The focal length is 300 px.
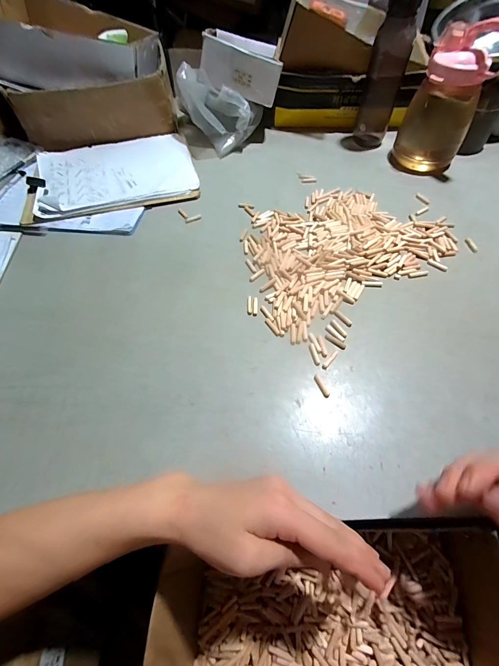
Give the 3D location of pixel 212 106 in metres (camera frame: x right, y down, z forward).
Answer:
(-0.072, -0.443, 0.580)

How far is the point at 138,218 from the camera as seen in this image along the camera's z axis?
52.2 cm

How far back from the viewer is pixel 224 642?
14.37 inches

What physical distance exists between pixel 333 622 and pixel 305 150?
0.79 meters

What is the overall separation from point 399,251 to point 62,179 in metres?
0.62

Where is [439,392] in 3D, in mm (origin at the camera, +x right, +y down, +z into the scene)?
(216, 68, 338)

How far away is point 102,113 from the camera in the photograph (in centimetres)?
58.9

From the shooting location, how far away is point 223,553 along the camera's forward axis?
0.700 feet

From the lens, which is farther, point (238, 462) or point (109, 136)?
point (109, 136)

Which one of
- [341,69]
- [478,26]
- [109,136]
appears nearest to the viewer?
[478,26]

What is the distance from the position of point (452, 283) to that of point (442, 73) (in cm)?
36.6

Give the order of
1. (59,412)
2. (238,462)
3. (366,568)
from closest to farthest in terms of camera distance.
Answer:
(366,568), (238,462), (59,412)

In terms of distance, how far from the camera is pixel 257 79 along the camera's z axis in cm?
56.6

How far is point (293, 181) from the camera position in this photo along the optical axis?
58.5 cm

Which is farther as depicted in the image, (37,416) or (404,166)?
(404,166)

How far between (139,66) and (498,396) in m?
0.79

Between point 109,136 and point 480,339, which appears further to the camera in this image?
point 109,136

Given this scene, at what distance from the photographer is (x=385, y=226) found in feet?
1.62

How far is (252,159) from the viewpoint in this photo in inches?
24.81

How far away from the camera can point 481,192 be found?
0.55 m

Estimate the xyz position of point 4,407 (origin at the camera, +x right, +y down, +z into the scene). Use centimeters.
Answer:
(-29.5, 9.0, 35.8)

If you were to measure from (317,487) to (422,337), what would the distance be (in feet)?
0.74

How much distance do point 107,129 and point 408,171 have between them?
2.043 ft
